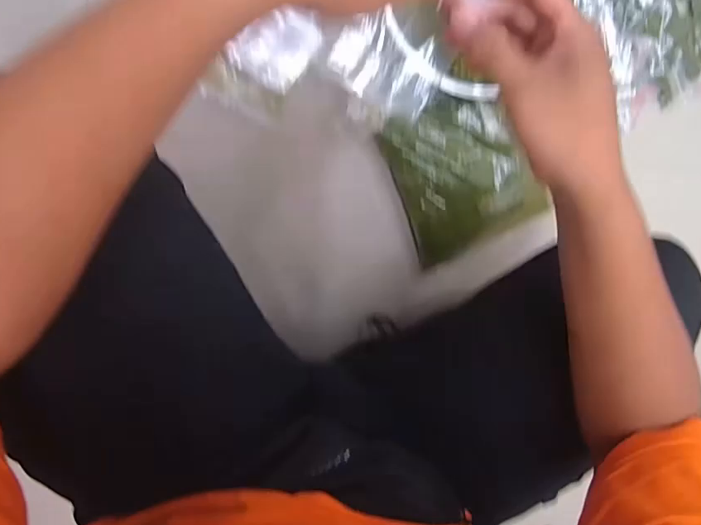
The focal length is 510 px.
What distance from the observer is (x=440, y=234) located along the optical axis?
60.0cm

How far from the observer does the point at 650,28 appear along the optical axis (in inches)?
21.09

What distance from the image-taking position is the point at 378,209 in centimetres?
59.9

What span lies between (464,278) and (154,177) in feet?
1.502

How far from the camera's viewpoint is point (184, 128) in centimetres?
51.0

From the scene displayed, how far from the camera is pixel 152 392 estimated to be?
330 millimetres

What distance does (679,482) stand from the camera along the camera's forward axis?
0.825 feet

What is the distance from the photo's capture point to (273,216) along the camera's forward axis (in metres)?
0.584

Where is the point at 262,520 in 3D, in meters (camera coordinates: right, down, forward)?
(-0.056, 0.178, 0.314)

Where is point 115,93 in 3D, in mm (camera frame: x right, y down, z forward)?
(-80, -56, 154)

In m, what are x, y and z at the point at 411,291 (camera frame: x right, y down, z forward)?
(0.079, 0.038, 0.668)

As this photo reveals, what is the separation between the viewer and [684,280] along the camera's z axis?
1.388 ft

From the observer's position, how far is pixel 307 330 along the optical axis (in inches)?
26.54
